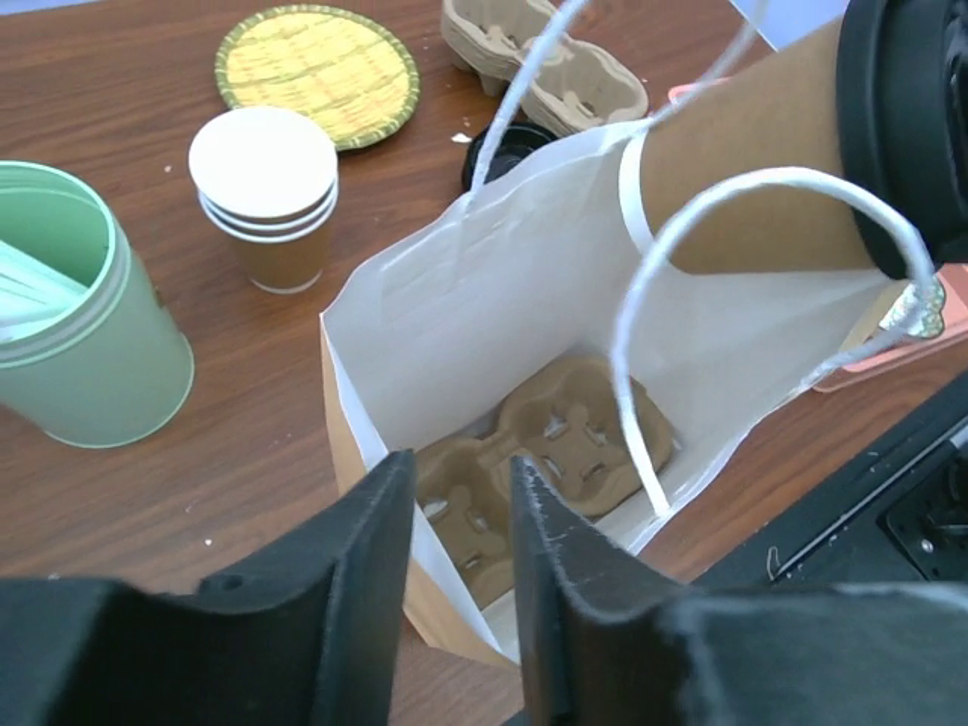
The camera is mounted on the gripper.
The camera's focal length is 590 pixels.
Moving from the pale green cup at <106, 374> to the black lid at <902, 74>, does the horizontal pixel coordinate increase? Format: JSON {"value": "yes"}
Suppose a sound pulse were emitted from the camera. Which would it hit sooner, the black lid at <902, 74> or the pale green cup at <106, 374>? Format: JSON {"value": "the black lid"}
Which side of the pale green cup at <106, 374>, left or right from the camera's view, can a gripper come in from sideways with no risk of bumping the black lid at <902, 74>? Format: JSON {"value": "left"}
